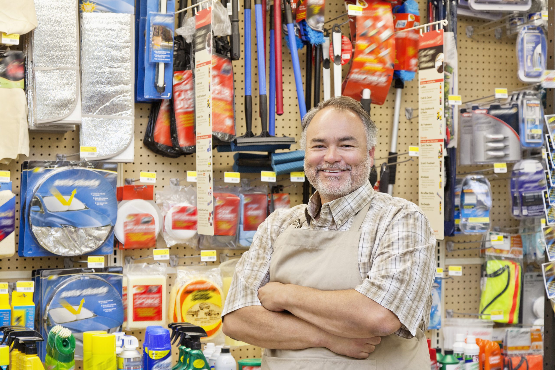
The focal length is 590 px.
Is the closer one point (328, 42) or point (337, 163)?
point (337, 163)

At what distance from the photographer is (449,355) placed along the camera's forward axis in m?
3.23

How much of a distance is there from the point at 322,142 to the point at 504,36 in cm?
279

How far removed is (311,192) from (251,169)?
49cm

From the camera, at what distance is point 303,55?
3.67 metres

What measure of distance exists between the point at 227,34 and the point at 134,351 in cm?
168

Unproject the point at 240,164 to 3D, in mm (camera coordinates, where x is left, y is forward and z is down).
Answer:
(209, 3324, -116)

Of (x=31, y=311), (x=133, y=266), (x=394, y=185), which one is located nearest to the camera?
(x=31, y=311)

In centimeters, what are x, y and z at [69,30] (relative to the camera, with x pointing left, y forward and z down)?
(101, 285, -74)

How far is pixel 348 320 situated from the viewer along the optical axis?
173 centimetres

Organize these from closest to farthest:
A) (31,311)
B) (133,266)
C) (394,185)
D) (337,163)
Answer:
(337,163) < (31,311) < (133,266) < (394,185)

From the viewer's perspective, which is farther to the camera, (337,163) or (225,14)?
(225,14)

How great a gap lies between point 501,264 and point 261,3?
225cm

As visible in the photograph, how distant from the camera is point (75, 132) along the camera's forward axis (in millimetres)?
3146

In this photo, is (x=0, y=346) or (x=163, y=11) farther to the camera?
(x=163, y=11)

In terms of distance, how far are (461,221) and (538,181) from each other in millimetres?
573

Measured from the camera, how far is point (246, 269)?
82.1 inches

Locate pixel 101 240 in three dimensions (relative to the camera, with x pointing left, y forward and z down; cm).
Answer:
(87, 291, 28)

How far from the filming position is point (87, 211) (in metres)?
2.89

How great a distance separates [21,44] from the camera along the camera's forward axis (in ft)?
9.80

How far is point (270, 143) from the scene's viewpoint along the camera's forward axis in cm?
317

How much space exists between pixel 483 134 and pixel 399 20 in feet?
2.91

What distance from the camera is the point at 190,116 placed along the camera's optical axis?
3189 millimetres
